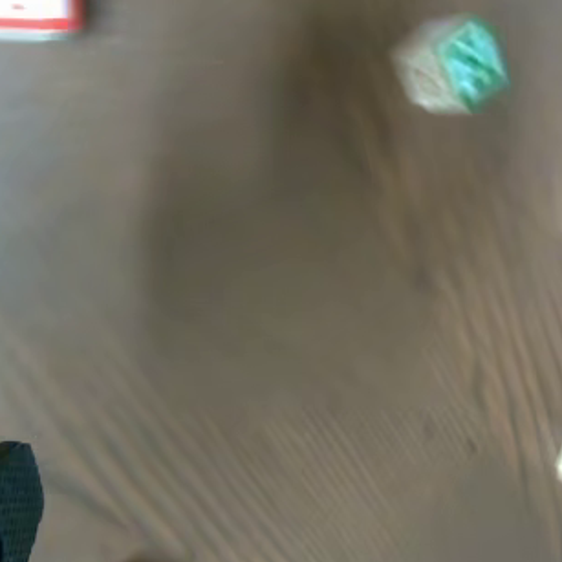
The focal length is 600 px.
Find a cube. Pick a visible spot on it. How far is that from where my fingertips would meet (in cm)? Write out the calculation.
Where the fingertips would meet: pixel (300, 478), depth ≈ 9.5 cm
Cube: pixel (451, 64), depth ≈ 25.5 cm
Forward = object depth − fingertip depth = 25.5 − 9.5 = 16.0 cm
Right of the fingertips ≈ 6.3 cm
Down from the fingertips ≈ -12.1 cm
Distance = √(forward² + right² + down²) = √(16.0² + 6.3² + (-12.1)²) = 21.0 cm
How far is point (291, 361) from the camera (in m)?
0.29
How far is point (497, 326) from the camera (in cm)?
34.7
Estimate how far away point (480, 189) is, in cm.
31.7
